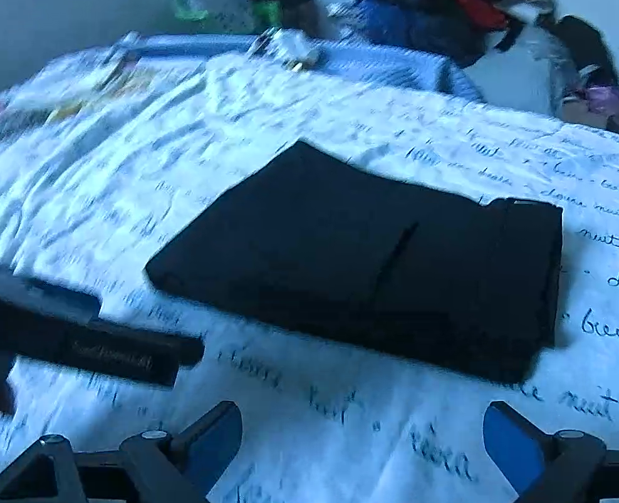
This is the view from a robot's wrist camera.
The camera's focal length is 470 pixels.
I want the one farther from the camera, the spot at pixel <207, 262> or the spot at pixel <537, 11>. the spot at pixel <537, 11>
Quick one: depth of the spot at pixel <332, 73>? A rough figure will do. roughly 1077 mm
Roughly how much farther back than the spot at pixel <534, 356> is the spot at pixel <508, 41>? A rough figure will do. roughly 1540 mm
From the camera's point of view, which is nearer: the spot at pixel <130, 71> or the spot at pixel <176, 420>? the spot at pixel <176, 420>
